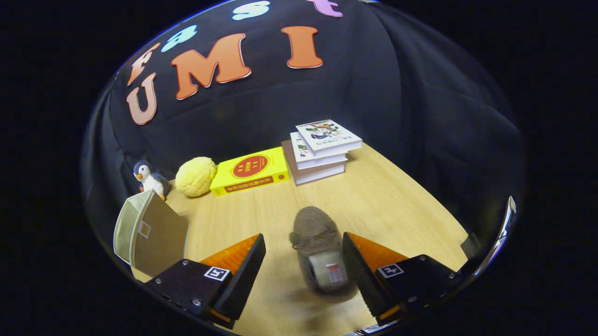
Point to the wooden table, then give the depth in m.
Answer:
[387, 200], 0.336 m

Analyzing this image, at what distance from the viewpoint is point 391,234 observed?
0.818 ft

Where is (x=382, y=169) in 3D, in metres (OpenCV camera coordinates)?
(0.255, -0.018, 0.445)

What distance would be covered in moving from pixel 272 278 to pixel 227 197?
1.053 feet

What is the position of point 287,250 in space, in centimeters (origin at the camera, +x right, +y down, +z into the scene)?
(-3.2, 17.3, 26.8)

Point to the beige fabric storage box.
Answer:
(149, 231)

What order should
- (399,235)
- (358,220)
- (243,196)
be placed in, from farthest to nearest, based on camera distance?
(243,196), (358,220), (399,235)

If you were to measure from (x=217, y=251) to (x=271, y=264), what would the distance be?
0.14 meters

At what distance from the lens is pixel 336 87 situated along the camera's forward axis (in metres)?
0.59

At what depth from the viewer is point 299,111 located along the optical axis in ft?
2.06

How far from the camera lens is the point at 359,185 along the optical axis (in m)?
0.40

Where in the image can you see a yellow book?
(250, 171)

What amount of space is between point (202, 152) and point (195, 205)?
35.0cm

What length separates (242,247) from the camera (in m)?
0.11

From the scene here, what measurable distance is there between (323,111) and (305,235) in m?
0.62

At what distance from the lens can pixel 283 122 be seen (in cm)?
64.5

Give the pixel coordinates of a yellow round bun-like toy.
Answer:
(195, 176)

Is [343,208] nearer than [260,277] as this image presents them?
No

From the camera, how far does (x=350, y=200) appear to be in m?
0.36

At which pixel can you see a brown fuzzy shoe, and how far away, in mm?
[317, 242], 204 mm

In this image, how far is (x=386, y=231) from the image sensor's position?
26.1cm

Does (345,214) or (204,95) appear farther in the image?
(204,95)

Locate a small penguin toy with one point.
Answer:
(148, 177)
